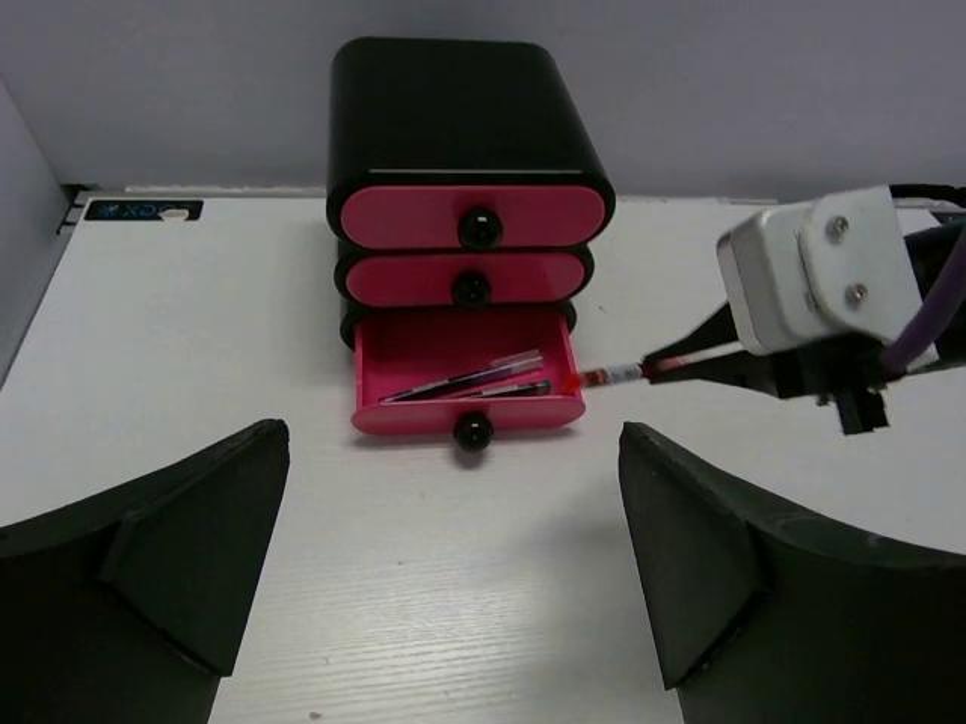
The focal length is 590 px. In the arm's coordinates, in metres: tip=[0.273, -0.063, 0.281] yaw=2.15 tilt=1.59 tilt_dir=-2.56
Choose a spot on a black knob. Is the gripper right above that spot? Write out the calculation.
Black knob: pixel (480, 230)
Going straight down, the gripper lands at: (409, 685)
Error right in the image: about 0.024 m
Error up in the image: about 0.232 m
Image right, in the arm's axes = (cos(yaw), sin(yaw)) = (cos(2.15), sin(2.15)) = (-0.547, 0.837)
Image up, in the arm's axes = (-sin(yaw), cos(yaw)) = (-0.837, -0.547)
Move = error right * image right + error up * image up = 0.024 * (-0.547, 0.837) + 0.232 * (-0.837, -0.547) = (-0.207, -0.107) m
Goal = tip + move = (0.273, -0.063) + (-0.207, -0.107) = (0.066, -0.170) m
Distance to move = sqrt((-0.207)^2 + (-0.107)^2) = 0.233 m
Lined up (within 0.02 m)? 0.233 >= 0.02, so no
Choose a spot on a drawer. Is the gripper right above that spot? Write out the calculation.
Drawer: pixel (524, 278)
Going straight down, the gripper lands at: (409, 685)
Error right in the image: about 0.064 m
Error up in the image: about 0.255 m
Image right, in the arm's axes = (cos(yaw), sin(yaw)) = (cos(2.15), sin(2.15)) = (-0.547, 0.837)
Image up, in the arm's axes = (-sin(yaw), cos(yaw)) = (-0.837, -0.547)
Move = error right * image right + error up * image up = 0.064 * (-0.547, 0.837) + 0.255 * (-0.837, -0.547) = (-0.248, -0.086) m
Goal = tip + move = (0.273, -0.063) + (-0.248, -0.086) = (0.025, -0.149) m
Distance to move = sqrt((-0.248)^2 + (-0.086)^2) = 0.262 m
Lined up (within 0.02 m)? 0.262 >= 0.02, so no
